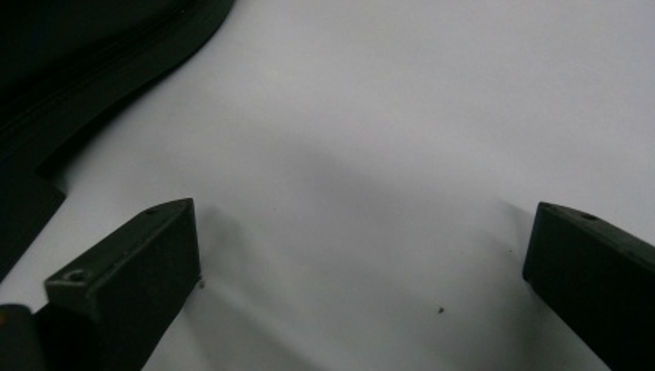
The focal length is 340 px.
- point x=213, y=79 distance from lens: 17.6 cm
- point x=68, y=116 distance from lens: 14.3 cm
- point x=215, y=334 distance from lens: 12.1 cm
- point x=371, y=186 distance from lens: 14.6 cm
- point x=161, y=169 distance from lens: 15.5 cm
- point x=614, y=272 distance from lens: 6.9 cm
